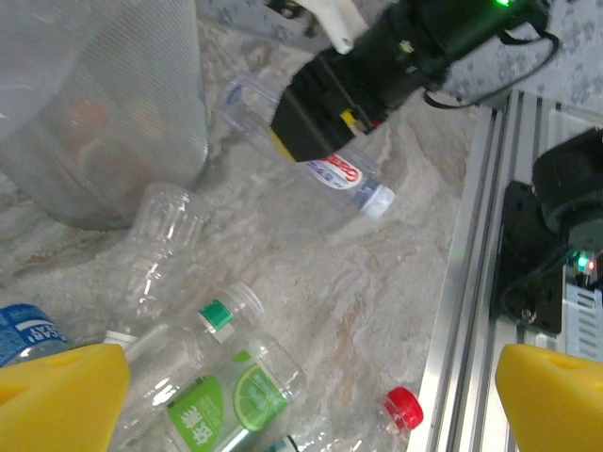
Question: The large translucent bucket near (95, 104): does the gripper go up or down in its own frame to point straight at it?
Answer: up

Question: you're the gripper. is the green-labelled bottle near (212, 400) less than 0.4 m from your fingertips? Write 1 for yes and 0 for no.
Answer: 1

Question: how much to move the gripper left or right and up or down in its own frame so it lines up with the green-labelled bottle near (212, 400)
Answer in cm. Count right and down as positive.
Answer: (-7.2, 16.3)

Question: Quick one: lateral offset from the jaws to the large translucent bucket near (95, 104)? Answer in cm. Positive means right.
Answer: -16.3

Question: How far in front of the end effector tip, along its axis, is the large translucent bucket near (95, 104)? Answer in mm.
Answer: 219

